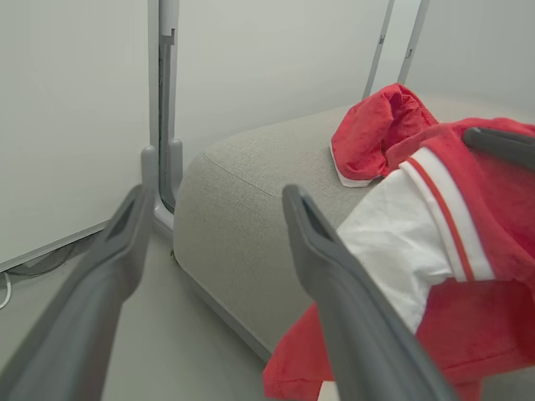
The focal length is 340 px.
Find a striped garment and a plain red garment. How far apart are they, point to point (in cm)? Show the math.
Striped garment: pixel (512, 257), depth ≈ 15.2 cm
Plain red garment: pixel (375, 125), depth ≈ 40.6 cm
Gap in the image plane ≈ 10.6 cm
Depth gap = 40.6 - 15.2 = 25.4 cm
Total distance = √(gap in the image plane² + depth gap²) = √(10.6² + 25.4²) = 27.5 cm
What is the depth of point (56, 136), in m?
0.63
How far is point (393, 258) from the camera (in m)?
0.17
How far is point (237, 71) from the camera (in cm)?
90.2
